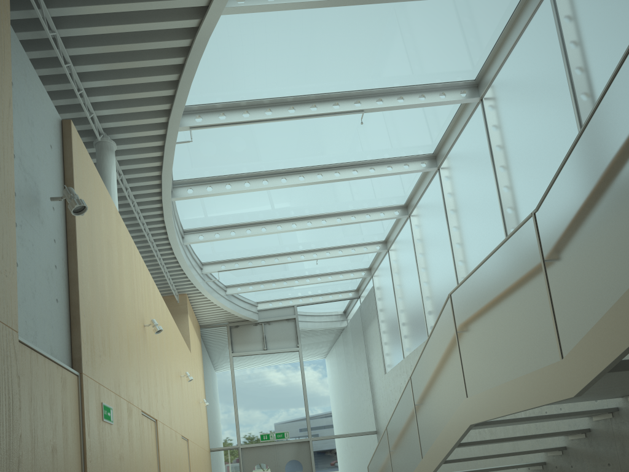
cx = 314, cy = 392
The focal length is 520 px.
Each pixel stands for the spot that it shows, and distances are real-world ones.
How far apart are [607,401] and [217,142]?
19.8 ft

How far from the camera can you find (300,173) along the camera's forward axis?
855 cm

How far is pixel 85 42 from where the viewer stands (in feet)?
15.9

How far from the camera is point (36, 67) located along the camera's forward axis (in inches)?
196

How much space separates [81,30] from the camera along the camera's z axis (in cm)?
465

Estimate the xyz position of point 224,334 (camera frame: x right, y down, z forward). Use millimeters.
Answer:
(-2575, -1666, 14930)

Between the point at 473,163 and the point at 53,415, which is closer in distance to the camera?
the point at 53,415

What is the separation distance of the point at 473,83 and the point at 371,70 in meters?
1.58

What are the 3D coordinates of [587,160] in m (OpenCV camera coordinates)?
(1.51, -1.28, 2.88)

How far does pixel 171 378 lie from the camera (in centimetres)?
823

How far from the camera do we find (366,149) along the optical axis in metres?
8.27

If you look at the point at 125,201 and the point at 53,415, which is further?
the point at 125,201

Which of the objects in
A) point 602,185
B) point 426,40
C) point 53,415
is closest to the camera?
point 602,185

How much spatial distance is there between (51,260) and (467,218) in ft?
20.5

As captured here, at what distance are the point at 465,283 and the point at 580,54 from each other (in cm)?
276

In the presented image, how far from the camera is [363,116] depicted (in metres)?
7.43

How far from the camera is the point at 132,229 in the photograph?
847 cm

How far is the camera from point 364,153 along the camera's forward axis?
27.6 feet

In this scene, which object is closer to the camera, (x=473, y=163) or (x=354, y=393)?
(x=473, y=163)

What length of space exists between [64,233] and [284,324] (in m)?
11.4

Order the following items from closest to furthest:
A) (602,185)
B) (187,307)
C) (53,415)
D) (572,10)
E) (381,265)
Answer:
(602,185), (53,415), (572,10), (187,307), (381,265)

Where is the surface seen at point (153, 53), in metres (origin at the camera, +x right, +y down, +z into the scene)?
(-1.58, -3.33, 5.13)

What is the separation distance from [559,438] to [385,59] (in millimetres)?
5031
